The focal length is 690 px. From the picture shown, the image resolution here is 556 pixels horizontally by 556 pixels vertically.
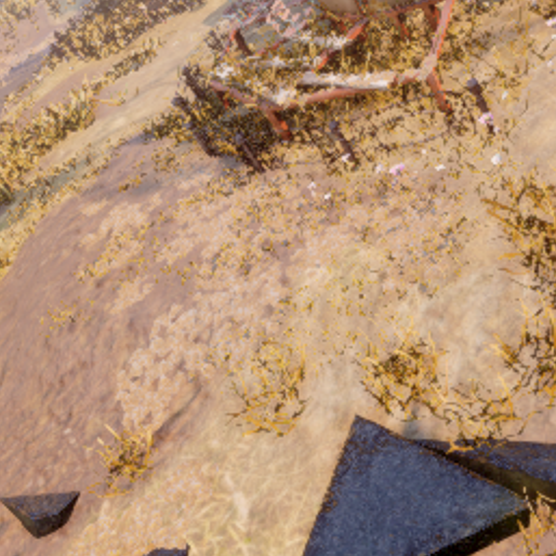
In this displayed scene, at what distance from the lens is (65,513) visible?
25.7 ft

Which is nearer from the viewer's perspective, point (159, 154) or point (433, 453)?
point (433, 453)

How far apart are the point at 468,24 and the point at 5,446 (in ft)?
30.2

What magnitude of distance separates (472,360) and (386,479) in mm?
1384

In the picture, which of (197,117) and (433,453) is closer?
(433,453)

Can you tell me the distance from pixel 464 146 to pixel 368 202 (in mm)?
1383

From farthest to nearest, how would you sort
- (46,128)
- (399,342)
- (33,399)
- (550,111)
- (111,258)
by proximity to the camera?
(46,128)
(111,258)
(33,399)
(550,111)
(399,342)

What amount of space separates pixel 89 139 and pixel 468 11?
10.7 metres

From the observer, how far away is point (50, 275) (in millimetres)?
12383

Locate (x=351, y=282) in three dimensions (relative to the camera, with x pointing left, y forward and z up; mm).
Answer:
(-855, 7646, -22)

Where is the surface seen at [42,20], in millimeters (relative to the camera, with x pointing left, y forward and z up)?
(14828, 45487, 16723)

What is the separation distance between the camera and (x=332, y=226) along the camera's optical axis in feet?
28.1

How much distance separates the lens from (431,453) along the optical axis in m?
5.53

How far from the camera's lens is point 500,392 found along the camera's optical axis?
5.80 m

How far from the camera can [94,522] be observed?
7589 mm

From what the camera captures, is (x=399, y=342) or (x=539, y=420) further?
(x=399, y=342)

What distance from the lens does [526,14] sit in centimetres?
1017

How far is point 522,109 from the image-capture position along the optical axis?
8.23 meters

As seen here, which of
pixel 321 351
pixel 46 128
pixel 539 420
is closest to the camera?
pixel 539 420

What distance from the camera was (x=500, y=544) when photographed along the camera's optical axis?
4.92m

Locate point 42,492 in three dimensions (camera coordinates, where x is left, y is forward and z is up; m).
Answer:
(2.59, 8.48, -2.38)

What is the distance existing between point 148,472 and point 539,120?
233 inches

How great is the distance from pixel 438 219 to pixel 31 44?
1670 inches
